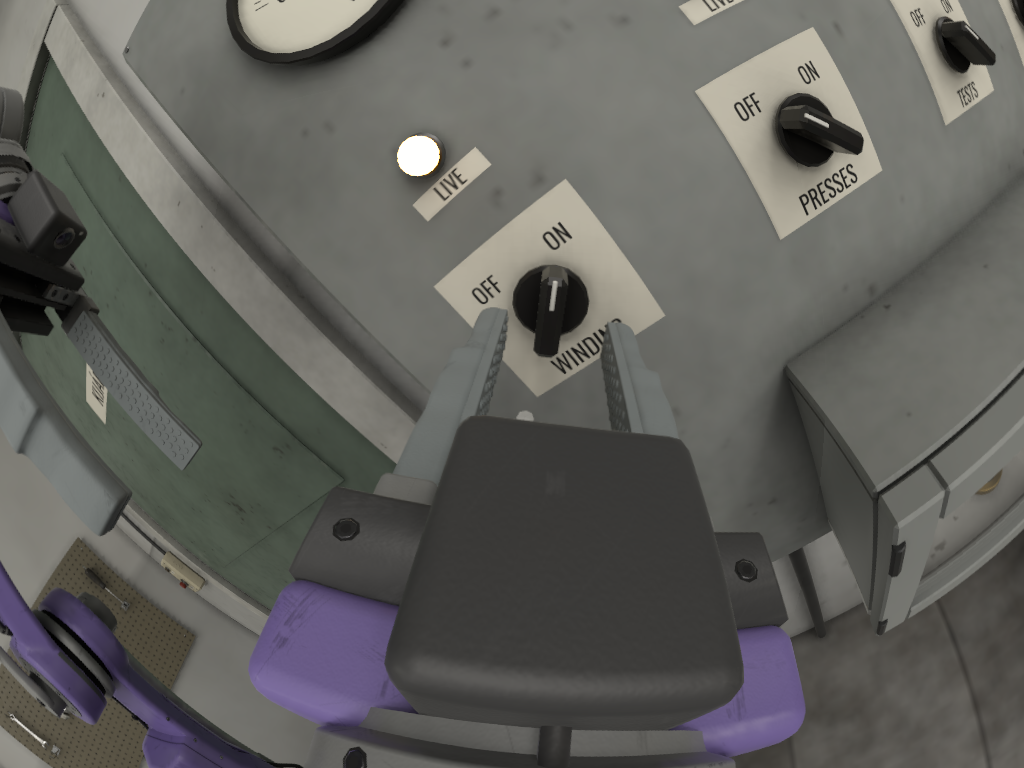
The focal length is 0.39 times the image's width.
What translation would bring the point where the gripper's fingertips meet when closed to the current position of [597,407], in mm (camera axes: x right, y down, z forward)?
(35, 36, 76)

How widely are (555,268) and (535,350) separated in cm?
4.1

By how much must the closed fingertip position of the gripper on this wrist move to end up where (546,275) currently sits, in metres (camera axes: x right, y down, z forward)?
(-0.003, -0.028, 0.010)

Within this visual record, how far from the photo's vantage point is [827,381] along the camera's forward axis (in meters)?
0.18

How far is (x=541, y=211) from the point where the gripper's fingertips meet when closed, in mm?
65

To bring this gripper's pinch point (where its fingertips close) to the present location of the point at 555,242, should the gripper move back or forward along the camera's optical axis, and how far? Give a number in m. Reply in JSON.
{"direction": "forward", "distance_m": 0.024}

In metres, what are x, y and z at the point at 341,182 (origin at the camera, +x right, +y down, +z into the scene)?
(-0.091, -0.108, 0.181)

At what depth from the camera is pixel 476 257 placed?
19.9 centimetres

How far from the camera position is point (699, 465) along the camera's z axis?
0.856ft

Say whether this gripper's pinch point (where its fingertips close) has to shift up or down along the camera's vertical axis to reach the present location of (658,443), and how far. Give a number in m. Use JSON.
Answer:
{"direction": "down", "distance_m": 0.029}

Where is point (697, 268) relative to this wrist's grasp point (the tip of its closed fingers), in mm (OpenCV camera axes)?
(79, -39, 22)

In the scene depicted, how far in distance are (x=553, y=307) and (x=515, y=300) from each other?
0.105 feet

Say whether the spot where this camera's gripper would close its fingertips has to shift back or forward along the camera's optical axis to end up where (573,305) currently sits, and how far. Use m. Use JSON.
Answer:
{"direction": "forward", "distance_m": 0.034}

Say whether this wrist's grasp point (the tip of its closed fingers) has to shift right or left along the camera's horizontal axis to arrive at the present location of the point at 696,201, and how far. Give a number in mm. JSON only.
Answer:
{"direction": "right", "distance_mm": 74}

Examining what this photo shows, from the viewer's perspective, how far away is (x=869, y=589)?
17.6 cm

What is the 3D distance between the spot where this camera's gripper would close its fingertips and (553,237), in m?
0.06

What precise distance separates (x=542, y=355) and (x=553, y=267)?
0.04 m

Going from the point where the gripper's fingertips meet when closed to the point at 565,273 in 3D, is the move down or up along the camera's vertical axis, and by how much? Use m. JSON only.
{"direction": "up", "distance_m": 0.031}

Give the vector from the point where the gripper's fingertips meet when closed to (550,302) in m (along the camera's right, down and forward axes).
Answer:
(-0.001, -0.015, 0.009)

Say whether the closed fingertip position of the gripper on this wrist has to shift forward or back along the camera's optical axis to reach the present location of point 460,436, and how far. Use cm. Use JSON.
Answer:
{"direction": "back", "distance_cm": 11.8}
